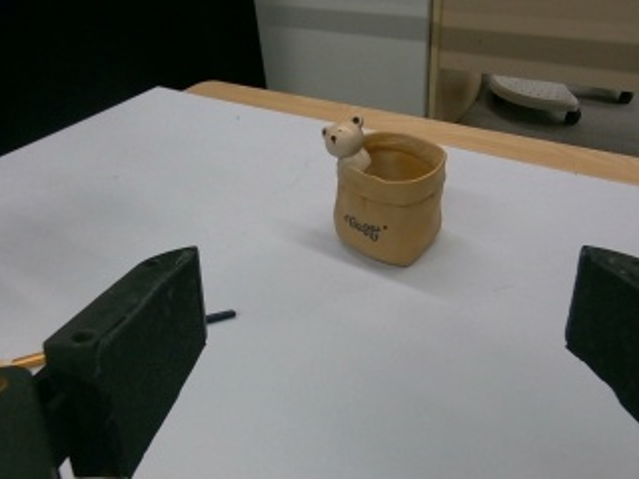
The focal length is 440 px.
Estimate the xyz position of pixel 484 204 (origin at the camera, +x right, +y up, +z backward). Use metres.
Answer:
(0.146, 0.031, -0.375)

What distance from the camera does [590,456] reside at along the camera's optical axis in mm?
206

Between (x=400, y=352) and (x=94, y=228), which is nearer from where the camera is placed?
(x=400, y=352)

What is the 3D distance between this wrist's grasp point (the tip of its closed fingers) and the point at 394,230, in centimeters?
19.6

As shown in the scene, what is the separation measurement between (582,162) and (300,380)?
0.38 m

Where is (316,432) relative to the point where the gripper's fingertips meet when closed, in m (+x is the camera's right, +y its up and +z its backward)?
(-0.017, -0.098, -0.123)

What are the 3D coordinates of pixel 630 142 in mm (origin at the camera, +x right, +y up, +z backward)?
(1166, 364, -1546)

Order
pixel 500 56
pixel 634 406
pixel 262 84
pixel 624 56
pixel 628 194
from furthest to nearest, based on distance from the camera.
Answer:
pixel 262 84 → pixel 500 56 → pixel 624 56 → pixel 628 194 → pixel 634 406

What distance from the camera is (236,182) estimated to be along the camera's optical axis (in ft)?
1.47

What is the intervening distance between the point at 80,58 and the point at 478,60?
120.0cm

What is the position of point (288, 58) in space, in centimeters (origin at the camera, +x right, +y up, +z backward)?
(-11.8, 71.0, -170.9)

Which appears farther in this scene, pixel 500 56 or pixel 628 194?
pixel 500 56

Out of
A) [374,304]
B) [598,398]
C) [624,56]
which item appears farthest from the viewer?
[624,56]

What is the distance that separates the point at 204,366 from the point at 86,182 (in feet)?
0.99

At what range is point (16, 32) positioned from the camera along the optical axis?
3.656ft

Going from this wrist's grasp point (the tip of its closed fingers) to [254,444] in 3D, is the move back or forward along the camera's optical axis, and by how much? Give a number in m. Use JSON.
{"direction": "forward", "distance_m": 0.122}

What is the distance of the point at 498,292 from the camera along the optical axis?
295 mm

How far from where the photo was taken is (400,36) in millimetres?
1440

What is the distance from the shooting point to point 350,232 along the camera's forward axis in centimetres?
32.8

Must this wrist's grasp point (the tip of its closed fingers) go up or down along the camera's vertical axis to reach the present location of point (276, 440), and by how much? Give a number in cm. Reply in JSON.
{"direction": "down", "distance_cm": 10.1}

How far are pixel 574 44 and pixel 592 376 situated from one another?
1.32 m

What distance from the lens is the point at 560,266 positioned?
30.7 centimetres

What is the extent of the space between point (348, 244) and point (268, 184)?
5.33 inches

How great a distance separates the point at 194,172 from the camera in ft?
1.54

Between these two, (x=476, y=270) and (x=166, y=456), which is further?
(x=476, y=270)

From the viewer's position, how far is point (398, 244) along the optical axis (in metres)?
0.31

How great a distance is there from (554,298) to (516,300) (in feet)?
0.08
